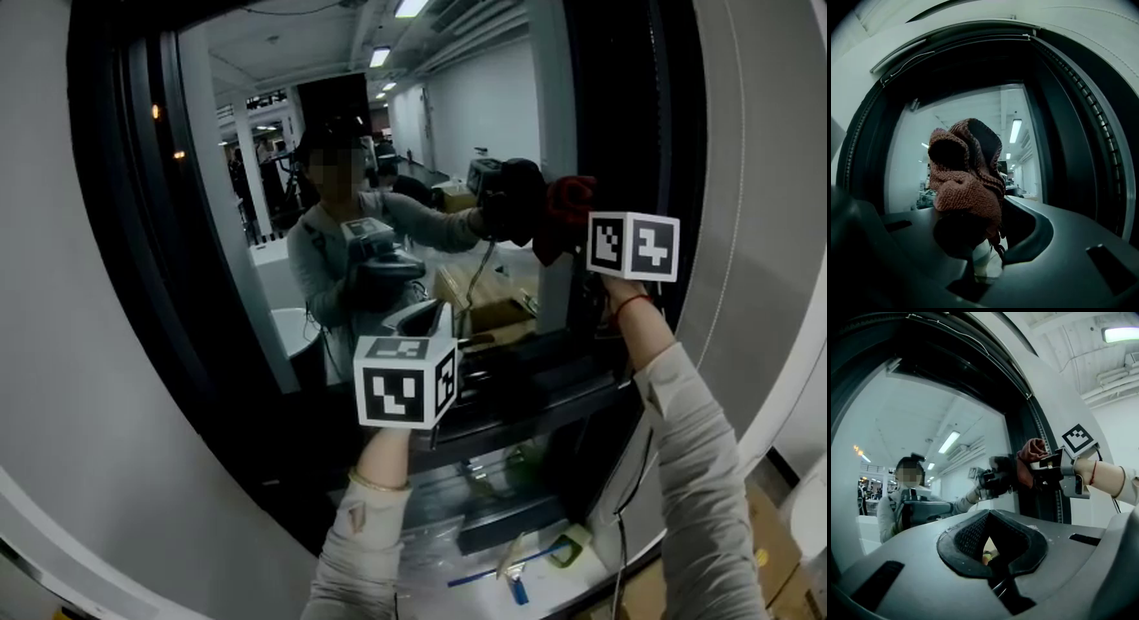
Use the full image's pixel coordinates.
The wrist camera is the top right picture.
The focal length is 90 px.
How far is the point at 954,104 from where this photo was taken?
179.8 centimetres

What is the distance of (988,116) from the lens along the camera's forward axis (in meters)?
2.127

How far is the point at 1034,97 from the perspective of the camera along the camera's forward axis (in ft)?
0.734

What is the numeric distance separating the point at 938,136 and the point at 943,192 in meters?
0.041

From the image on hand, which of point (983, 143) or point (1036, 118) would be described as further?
point (1036, 118)

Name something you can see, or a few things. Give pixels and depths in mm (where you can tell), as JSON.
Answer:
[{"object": "cloth", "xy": [965, 181], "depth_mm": 65}, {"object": "pane", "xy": [1018, 162]}]

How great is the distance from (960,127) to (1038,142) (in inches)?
9.31

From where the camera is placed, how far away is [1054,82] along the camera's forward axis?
11.4 cm

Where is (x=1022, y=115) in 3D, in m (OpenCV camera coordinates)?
(0.873, -0.926, 1.969)

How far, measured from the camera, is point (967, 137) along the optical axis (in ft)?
0.243

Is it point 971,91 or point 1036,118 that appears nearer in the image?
point 1036,118

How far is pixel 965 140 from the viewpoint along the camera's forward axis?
75 millimetres

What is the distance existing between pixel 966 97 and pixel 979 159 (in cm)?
48.0

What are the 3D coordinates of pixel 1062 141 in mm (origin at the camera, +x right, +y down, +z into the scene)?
(136, -22, 127)

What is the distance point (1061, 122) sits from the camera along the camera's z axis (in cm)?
12.1

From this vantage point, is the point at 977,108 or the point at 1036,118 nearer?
the point at 1036,118

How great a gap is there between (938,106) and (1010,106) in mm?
1660

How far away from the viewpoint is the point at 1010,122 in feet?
7.455
